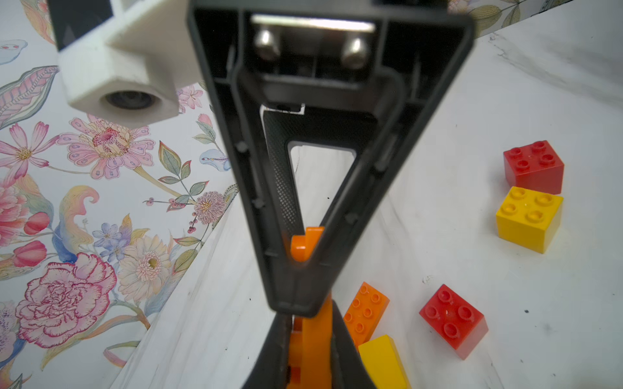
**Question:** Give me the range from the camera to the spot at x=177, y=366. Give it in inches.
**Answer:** 14

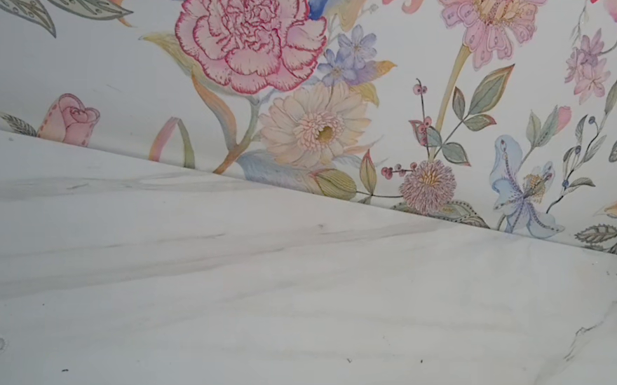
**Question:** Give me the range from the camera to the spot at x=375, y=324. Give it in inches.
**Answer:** 16

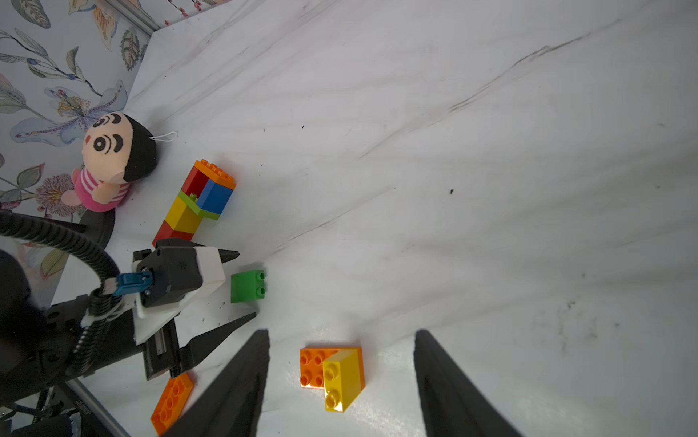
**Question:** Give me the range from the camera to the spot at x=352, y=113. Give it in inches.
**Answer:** 12

